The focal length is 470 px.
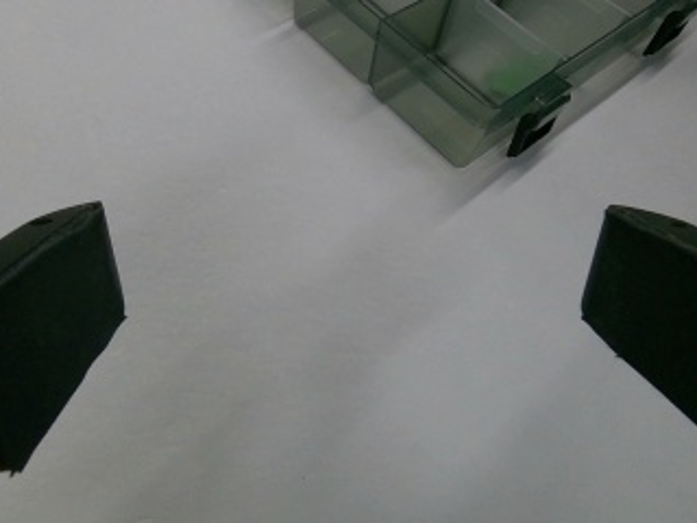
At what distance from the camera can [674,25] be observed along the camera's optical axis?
252 millimetres

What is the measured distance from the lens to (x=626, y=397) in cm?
18.4

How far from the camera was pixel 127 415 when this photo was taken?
0.158 metres

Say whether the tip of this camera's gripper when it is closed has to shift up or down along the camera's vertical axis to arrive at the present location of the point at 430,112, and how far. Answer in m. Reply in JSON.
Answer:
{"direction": "up", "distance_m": 0.062}

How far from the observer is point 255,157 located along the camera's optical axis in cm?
21.3

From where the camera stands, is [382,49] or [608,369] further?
[382,49]

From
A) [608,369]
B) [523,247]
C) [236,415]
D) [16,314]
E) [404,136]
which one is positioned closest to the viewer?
[16,314]

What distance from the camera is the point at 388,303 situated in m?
0.189

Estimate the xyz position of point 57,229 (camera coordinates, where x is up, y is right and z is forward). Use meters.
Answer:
(0.005, -0.046, 0.072)

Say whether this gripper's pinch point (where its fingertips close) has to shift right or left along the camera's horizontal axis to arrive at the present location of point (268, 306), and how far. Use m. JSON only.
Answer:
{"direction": "left", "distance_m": 0.030}

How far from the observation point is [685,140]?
0.247m

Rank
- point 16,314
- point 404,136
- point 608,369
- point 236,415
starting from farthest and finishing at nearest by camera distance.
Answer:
1. point 404,136
2. point 608,369
3. point 236,415
4. point 16,314

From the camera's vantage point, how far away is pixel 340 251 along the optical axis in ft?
0.645

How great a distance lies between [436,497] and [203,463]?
0.079 metres

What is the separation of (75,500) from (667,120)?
31.2 centimetres

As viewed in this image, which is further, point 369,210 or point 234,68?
point 234,68

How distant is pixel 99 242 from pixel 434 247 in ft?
0.479

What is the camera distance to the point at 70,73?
22.2 centimetres

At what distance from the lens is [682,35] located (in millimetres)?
285

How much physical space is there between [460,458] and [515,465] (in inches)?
0.76

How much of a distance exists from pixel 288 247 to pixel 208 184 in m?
0.047

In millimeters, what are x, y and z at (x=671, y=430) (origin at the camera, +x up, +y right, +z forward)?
(-63, 120, 180)

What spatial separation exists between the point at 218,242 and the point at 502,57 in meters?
0.156

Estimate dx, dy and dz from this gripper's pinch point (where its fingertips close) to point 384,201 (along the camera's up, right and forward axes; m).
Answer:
(0.022, 0.016, 0.102)

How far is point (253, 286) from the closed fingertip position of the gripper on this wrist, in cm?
8.7

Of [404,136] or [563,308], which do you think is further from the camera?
[404,136]

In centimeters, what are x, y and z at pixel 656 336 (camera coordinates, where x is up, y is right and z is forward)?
(-1.2, 5.0, 7.8)
